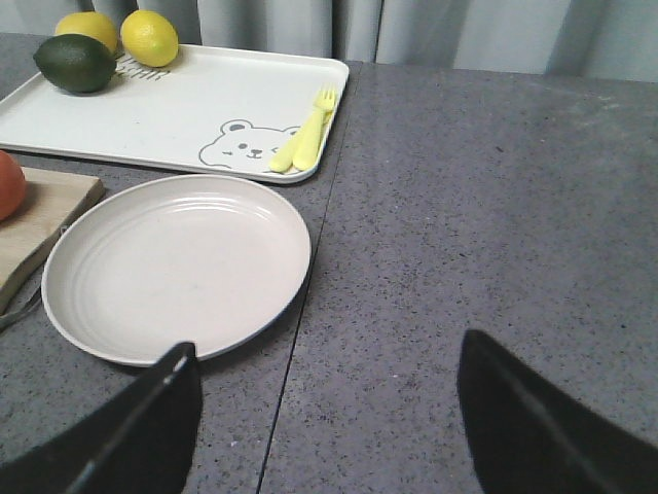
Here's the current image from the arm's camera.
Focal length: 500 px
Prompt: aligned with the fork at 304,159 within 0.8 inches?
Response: No

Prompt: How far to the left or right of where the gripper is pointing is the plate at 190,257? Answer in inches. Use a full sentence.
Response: Seen from the wrist camera, the plate at 190,257 is offset from the fingertips by 4.6 inches to the left.

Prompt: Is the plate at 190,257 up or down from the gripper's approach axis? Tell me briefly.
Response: The gripper should go down.

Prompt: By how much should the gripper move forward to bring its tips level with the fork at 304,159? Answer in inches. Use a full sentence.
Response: Along where the gripper points, the separation between its tips and the fork at 304,159 is 16.0 inches.

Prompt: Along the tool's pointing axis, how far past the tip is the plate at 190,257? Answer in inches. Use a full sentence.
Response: The axial distance from the jaws to the plate at 190,257 is 11.4 inches.

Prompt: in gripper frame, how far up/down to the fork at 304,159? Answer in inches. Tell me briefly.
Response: It's 1.4 inches down.

